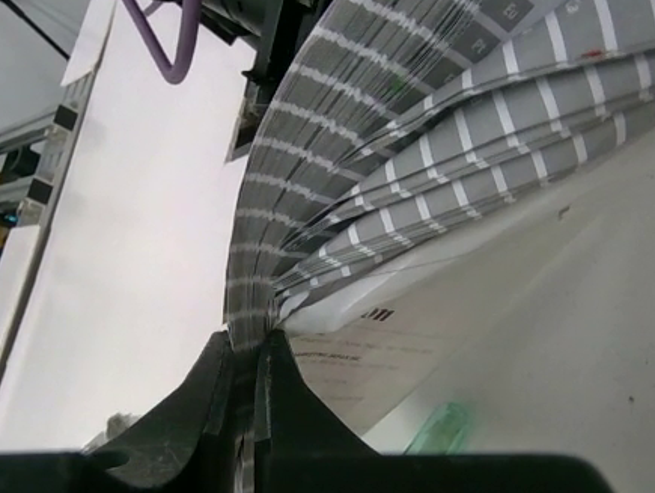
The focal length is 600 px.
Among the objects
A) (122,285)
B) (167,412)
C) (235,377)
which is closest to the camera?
(167,412)

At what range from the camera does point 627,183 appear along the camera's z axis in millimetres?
306

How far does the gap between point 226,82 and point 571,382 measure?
16.50 inches

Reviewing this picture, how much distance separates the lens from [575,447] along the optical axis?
28.0cm

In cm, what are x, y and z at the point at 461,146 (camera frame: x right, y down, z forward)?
(3.0, -2.2, 13.7)

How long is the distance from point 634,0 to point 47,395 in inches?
25.22

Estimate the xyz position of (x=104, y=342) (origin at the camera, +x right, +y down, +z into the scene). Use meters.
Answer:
(-0.221, 0.095, 0.569)

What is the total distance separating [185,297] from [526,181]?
410 millimetres

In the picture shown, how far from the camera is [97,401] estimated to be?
0.546m

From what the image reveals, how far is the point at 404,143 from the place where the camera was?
141 mm

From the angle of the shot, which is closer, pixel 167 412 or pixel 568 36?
pixel 167 412

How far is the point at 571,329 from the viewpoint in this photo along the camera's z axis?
0.299 m

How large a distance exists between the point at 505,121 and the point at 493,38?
18mm

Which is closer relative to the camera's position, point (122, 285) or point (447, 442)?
point (447, 442)

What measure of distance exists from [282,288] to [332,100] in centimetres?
4.4

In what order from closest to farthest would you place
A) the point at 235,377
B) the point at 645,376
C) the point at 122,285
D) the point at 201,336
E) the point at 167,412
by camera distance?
the point at 167,412 < the point at 235,377 < the point at 645,376 < the point at 201,336 < the point at 122,285

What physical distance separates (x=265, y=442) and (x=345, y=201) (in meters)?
0.072

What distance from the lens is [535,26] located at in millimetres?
129

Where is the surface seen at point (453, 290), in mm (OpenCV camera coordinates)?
(36, 13, 176)

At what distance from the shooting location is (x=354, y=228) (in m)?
0.142

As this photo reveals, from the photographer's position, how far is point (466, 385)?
0.323m

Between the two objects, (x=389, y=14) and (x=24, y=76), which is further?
(x=24, y=76)

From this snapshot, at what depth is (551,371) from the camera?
0.979ft
